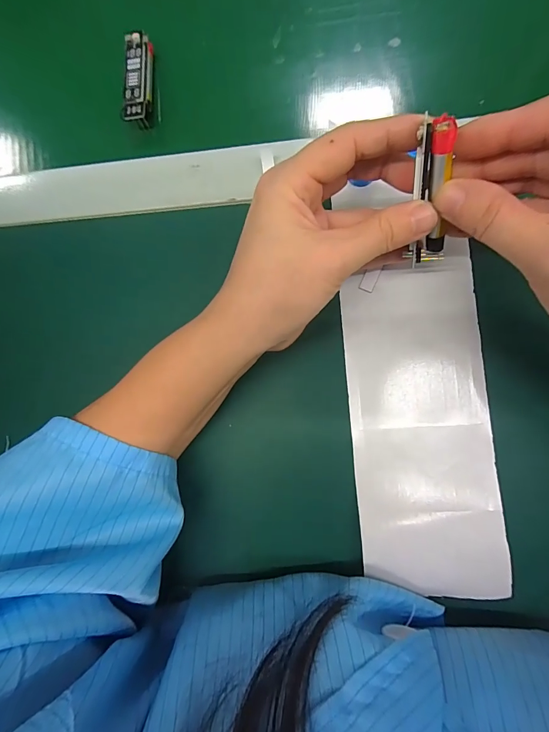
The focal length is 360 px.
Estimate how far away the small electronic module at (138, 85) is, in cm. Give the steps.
Opposite edges: (140, 31), (140, 127)
Physical size ≈ 7.0 cm
Apparent size = 127 - 31 = 96 px
Depth = focal length * physical size / apparent size = 360 * 7.0 / 96 = 26.2 cm
